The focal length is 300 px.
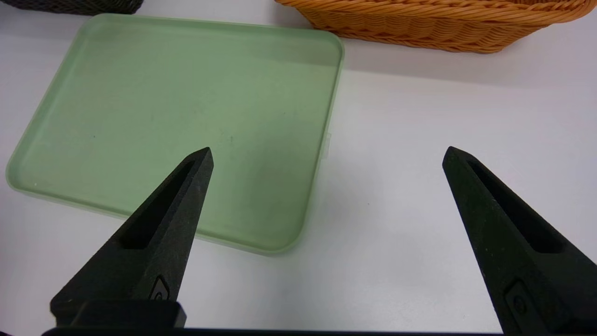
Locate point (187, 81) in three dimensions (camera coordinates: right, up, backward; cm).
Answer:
(-14.6, 11.4, -38.7)

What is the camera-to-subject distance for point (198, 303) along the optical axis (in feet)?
0.977

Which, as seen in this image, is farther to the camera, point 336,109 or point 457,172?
point 336,109

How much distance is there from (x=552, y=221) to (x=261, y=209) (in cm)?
27.6

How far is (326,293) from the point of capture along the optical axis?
28.4 centimetres

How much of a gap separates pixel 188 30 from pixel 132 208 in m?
0.251

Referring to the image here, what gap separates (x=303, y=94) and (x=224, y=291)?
0.230 meters

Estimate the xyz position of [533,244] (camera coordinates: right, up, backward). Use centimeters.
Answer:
(6.2, -2.0, -8.0)

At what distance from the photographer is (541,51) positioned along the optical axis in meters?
0.331

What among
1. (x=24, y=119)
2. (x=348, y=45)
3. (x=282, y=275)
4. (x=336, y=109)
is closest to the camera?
(x=282, y=275)

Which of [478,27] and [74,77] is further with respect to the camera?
[74,77]

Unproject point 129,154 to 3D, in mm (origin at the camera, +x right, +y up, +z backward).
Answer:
(-207, 19, -364)

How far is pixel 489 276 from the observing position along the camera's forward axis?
8.7cm

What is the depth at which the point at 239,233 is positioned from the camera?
0.313 metres

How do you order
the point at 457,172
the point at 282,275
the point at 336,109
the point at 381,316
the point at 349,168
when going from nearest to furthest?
the point at 457,172 → the point at 381,316 → the point at 282,275 → the point at 349,168 → the point at 336,109

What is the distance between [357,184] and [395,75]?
0.138 m

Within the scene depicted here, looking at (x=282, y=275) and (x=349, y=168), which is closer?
(x=282, y=275)

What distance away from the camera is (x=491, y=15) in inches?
10.07

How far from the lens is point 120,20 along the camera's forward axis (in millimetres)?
435

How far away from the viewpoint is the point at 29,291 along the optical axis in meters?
0.328

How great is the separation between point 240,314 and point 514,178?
0.296 metres

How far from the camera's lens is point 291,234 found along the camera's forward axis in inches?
12.01

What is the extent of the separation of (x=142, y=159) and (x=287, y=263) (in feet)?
0.700
